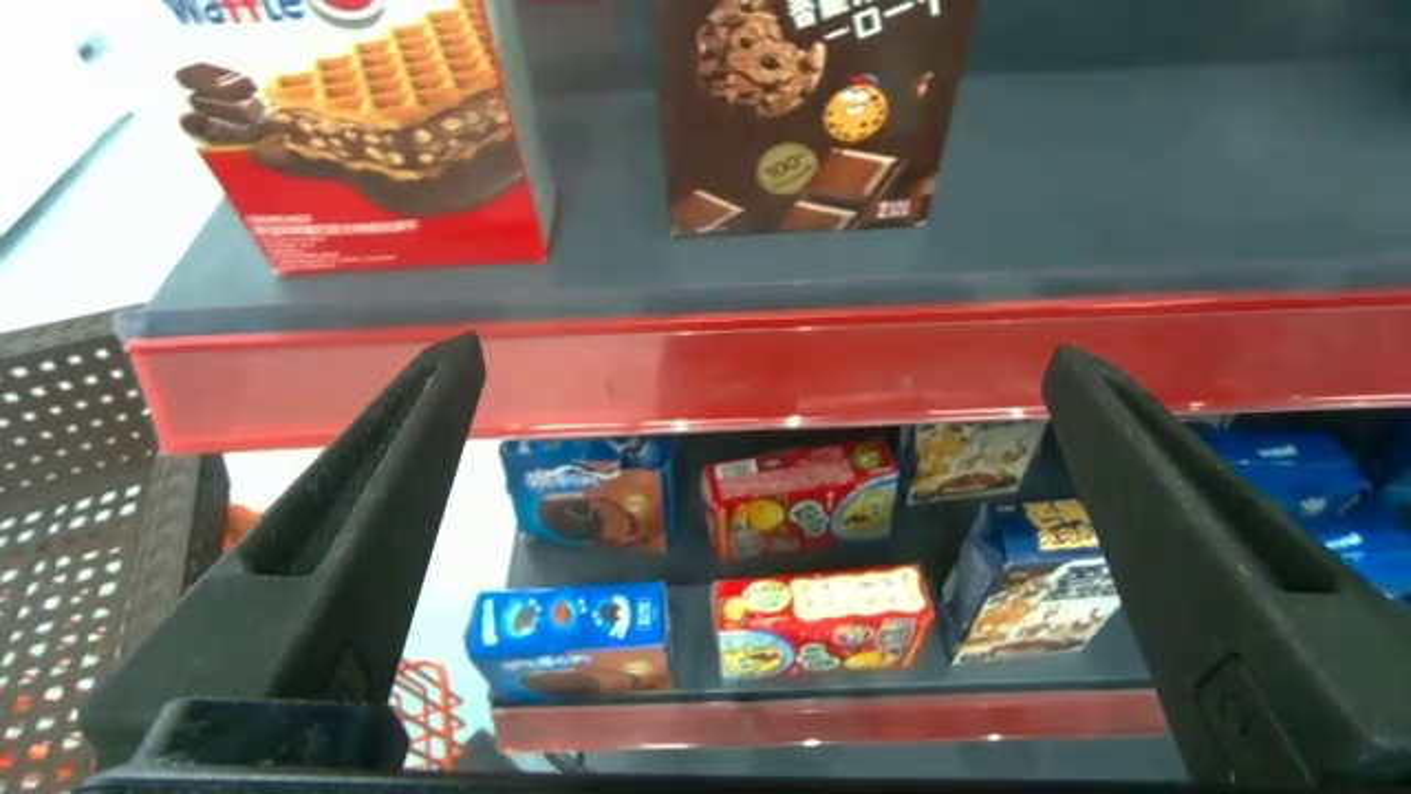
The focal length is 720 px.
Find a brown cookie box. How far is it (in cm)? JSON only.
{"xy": [801, 155], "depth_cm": 22.6}
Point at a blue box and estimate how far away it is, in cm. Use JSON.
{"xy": [589, 486], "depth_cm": 58.0}
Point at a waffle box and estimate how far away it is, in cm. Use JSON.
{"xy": [349, 102], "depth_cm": 20.0}
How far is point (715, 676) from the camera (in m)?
0.548
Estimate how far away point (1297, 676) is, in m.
0.071
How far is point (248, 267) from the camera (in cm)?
24.6
